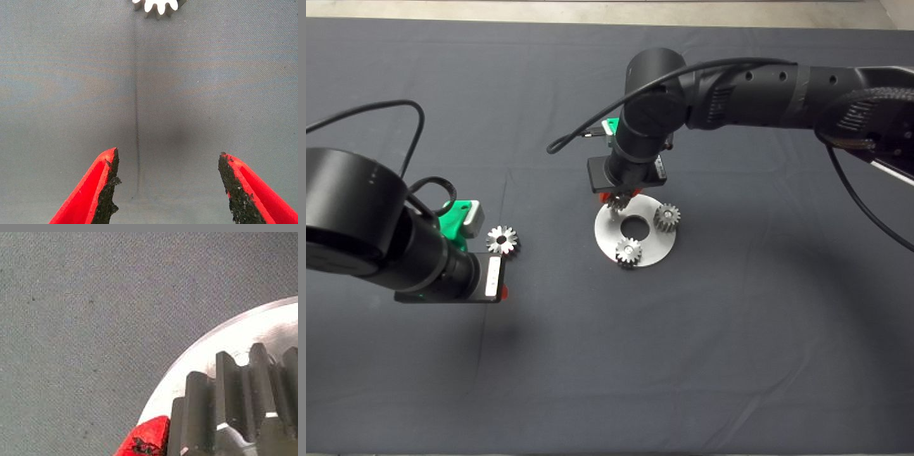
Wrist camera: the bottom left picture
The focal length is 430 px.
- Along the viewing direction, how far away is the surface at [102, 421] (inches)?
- 6.3 inches.
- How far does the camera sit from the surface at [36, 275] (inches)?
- 5.8 inches.
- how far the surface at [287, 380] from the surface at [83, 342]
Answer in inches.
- 3.3 inches.
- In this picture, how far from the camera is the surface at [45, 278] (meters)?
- 0.147 meters.
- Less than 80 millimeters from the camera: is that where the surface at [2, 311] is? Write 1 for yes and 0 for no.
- 0
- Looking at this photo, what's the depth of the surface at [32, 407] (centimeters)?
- 16.6 centimeters.
